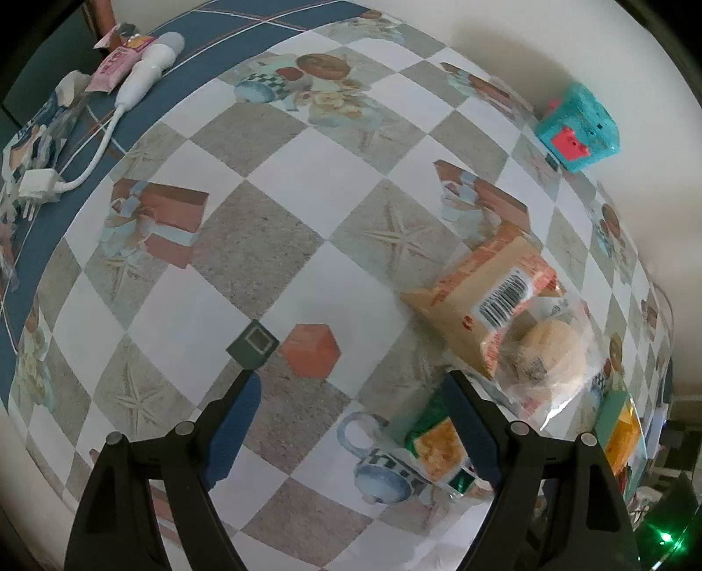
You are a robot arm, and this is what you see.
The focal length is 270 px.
Say the depth of the spot at pixel (x=431, y=439). Report lengths in mm. No need to be exact.
Answer: 125 mm
Estimate the camera's range to the spot at pixel (x=252, y=342). Report lengths in mm. No need to be exact.
Answer: 138 mm
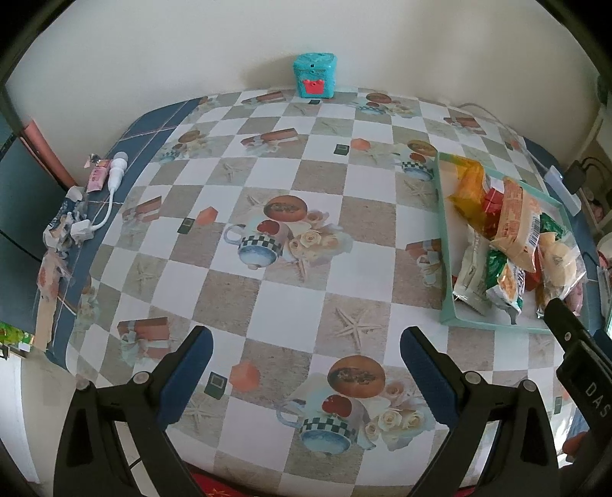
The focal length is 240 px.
Say the depth of the spot at pixel (x=452, y=157). Report lengths in mm. No need to be exact.
Answer: 258 mm
Estimate the camera's range to the spot at pixel (x=231, y=121). Report lengths in mm. No need to be exact.
Answer: 386 mm
